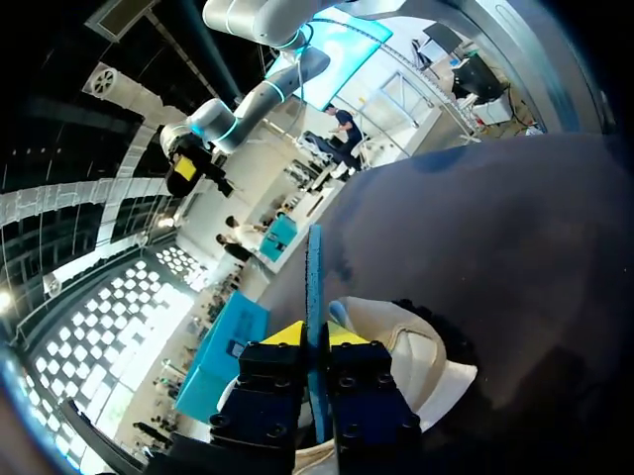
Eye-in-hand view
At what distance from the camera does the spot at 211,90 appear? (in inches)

I'd estimate 165.3 in.

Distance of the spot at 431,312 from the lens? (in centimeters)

About 18.3 cm from the camera.

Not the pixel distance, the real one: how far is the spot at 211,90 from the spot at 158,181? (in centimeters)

Best guess: 312.0 cm.

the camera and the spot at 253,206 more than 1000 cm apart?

No.

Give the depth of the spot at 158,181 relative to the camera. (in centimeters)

It's 483.5 cm away.

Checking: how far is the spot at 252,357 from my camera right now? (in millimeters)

The spot at 252,357 sits about 72 mm away.

